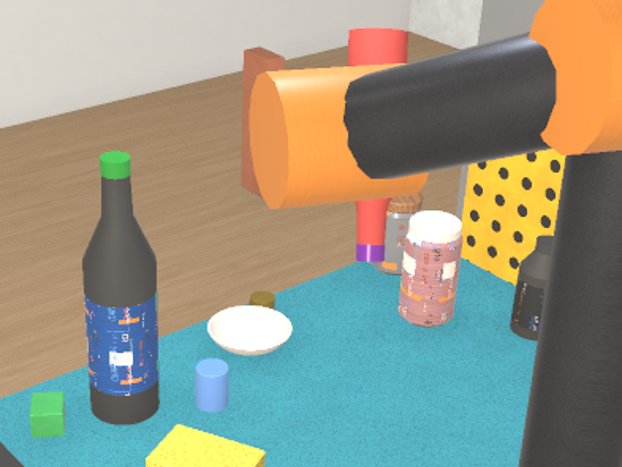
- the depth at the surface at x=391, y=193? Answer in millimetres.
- 837 millimetres
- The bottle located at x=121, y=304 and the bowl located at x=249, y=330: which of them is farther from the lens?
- the bowl
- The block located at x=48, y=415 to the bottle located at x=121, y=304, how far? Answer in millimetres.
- 149 millimetres
